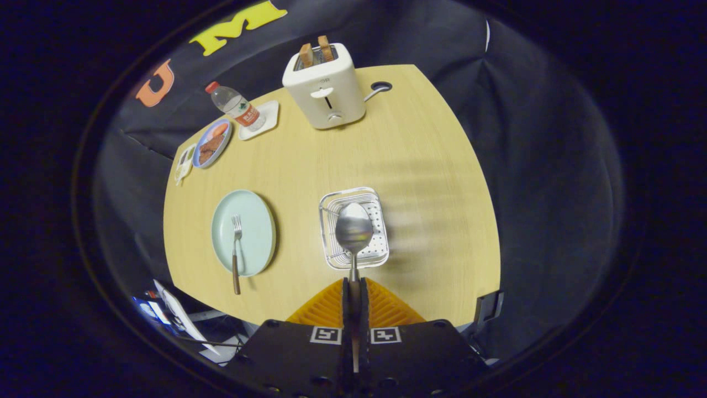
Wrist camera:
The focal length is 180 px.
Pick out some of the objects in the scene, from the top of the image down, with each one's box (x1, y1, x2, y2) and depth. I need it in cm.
1. white toaster: [282, 43, 366, 129], 24.0 cm
2. white square tray: [235, 100, 279, 140], 41.7 cm
3. light green plate: [211, 190, 276, 276], 31.5 cm

